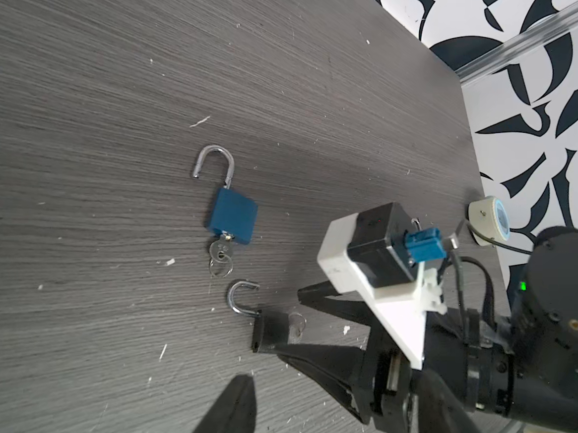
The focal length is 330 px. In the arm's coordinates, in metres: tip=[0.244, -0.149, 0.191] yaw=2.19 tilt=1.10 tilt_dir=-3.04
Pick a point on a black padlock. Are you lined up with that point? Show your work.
Black padlock: at (269, 332)
Where the gripper would land, going straight down: (129, 379)
Gap right in the image ≈ 0.097 m
Gap up in the image ≈ 0.031 m
Image right, in the arm's axes = (cos(yaw), sin(yaw)) = (cos(2.19), sin(2.19)) = (-0.580, 0.814)
Image up, in the arm's axes = (-sin(yaw), cos(yaw)) = (-0.814, -0.580)
Move = gap right × image right + gap up × image up = 0.097 × (-0.580, 0.814) + 0.031 × (-0.814, -0.580) = (-0.081, 0.061) m
Goal = tip + move = (0.244, -0.149) + (-0.081, 0.061) = (0.163, -0.088) m
Distance to move = √((-0.081)² + 0.061²) = 0.101 m
Lined up (within 0.02 m)? 0.101 ≥ 0.02, so no
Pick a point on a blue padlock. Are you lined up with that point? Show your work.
Blue padlock: at (233, 219)
Where the gripper would land, going straight down: (129, 379)
Gap right in the image ≈ 0.050 m
Gap up in the image ≈ 0.112 m
Image right, in the arm's axes = (cos(yaw), sin(yaw)) = (cos(2.19), sin(2.19)) = (-0.580, 0.814)
Image up, in the arm's axes = (-sin(yaw), cos(yaw)) = (-0.814, -0.580)
Move = gap right × image right + gap up × image up = 0.050 × (-0.580, 0.814) + 0.112 × (-0.814, -0.580) = (-0.120, -0.024) m
Goal = tip + move = (0.244, -0.149) + (-0.120, -0.024) = (0.124, -0.173) m
Distance to move = √((-0.120)² + (-0.024)²) = 0.122 m
Lined up (within 0.02 m)? 0.122 ≥ 0.02, so no
